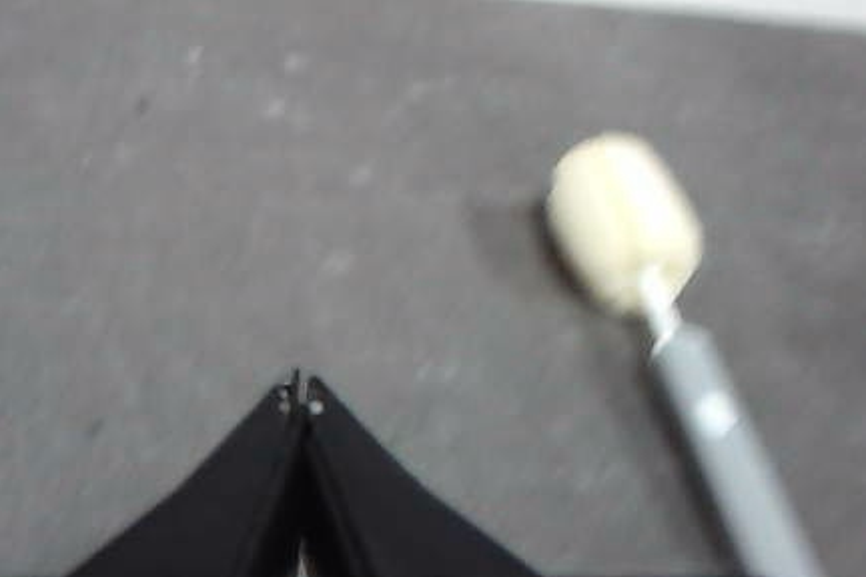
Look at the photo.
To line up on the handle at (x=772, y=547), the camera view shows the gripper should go down.
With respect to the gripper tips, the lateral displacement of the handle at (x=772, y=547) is 14.8 cm to the right.
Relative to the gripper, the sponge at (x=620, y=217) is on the right.
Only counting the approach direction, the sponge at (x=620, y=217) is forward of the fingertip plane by 24.9 cm.
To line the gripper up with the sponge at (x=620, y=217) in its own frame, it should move 13.6 cm to the right and 6.1 cm down.
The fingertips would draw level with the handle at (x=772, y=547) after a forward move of 11.9 cm.
